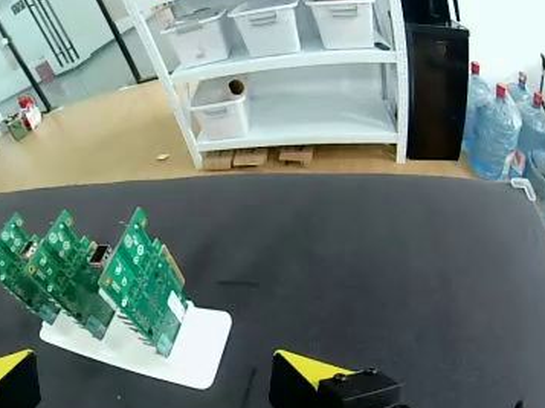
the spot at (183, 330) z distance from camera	285 millimetres.
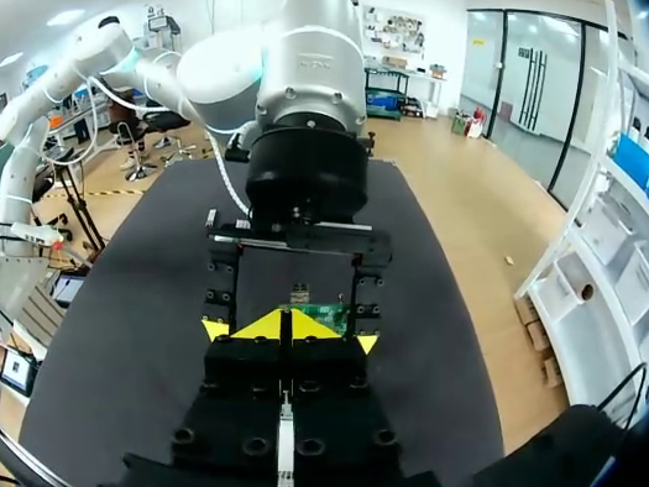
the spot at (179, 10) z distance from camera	2234 millimetres.
